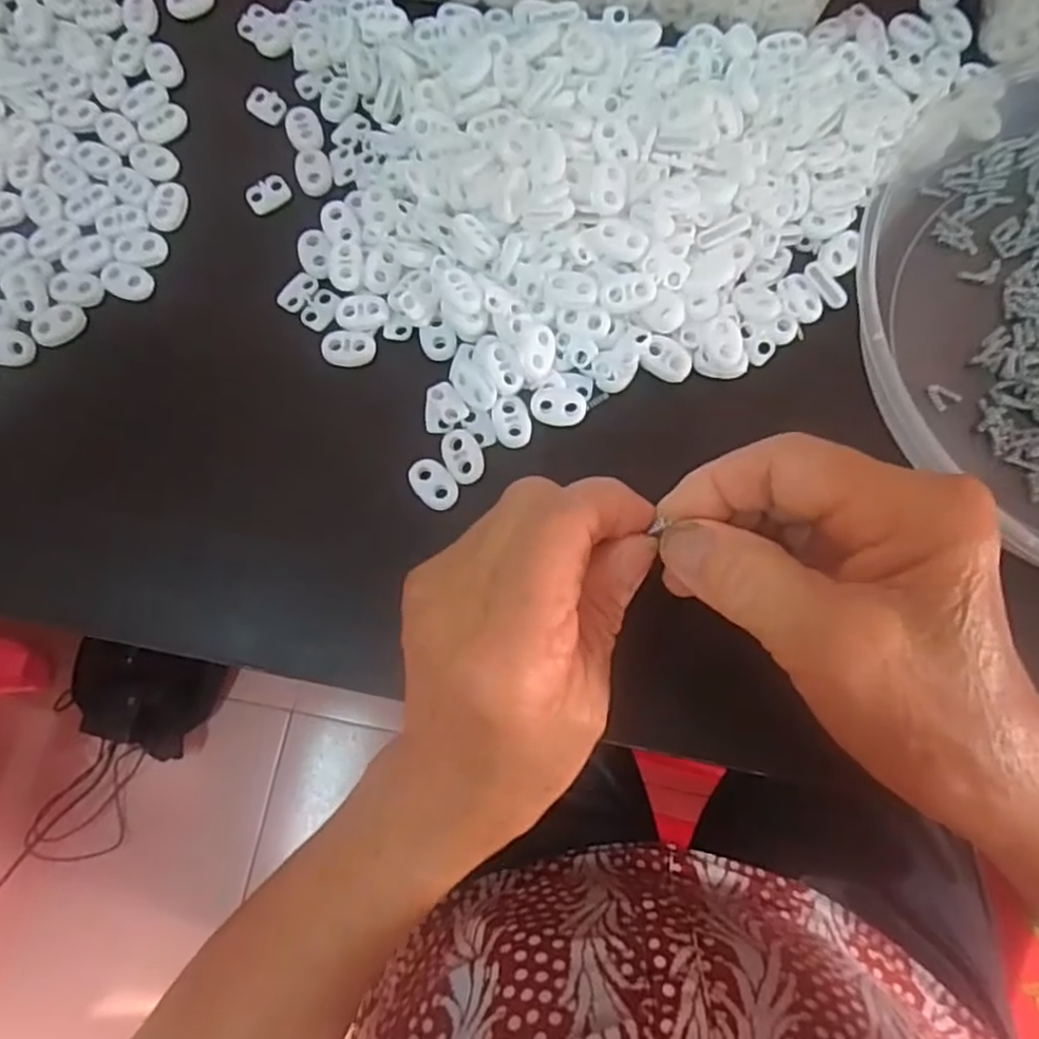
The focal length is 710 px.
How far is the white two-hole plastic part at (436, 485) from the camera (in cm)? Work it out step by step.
Edges: (415, 462), (451, 507)
True size ≈ 2.3 cm
Apparent size = √((451 - 415)² + (507 - 462)²) = 58 px
Distance from the camera = focal length × true size / apparent size = 710 × 2.3 / 58 = 28.2 cm
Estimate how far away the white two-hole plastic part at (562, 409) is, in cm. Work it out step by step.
Edges: (529, 406), (587, 406)
True size ≈ 2.4 cm
Apparent size = 587 - 529 = 58 px
Distance from the camera = focal length × true size / apparent size = 710 × 2.4 / 58 = 29.4 cm
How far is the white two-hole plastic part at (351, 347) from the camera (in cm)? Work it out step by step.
Edges: (320, 349), (376, 349)
True size ≈ 2.4 cm
Apparent size = 376 - 320 = 56 px
Distance from the camera = focal length × true size / apparent size = 710 × 2.4 / 56 = 30.4 cm
